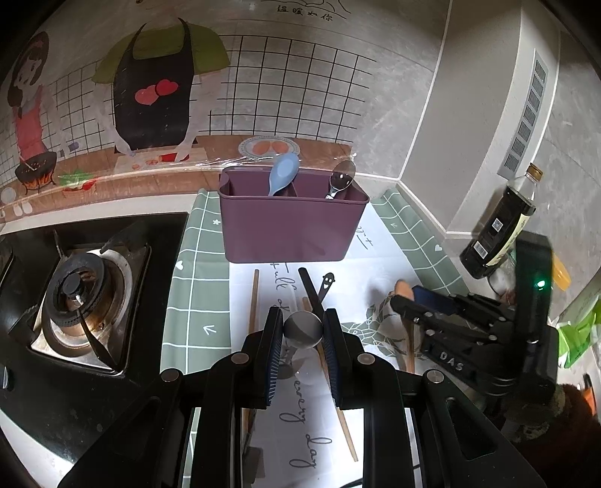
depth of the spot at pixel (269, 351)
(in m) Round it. 0.08 m
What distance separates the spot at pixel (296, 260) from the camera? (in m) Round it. 0.33 m
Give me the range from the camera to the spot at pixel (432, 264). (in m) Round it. 0.38 m
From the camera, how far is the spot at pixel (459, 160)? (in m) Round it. 0.33 m
